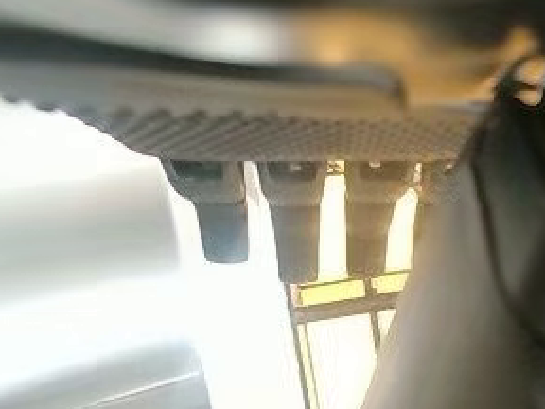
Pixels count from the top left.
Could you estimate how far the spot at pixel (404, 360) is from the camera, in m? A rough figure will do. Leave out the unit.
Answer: 0.06
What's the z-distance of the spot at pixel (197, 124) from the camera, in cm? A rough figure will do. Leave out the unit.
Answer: 8
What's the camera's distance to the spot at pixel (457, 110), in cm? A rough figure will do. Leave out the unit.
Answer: 6
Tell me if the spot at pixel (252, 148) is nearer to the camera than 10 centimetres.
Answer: Yes
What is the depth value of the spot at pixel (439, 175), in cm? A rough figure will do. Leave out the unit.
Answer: 9
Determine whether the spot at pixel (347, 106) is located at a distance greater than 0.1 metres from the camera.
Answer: No
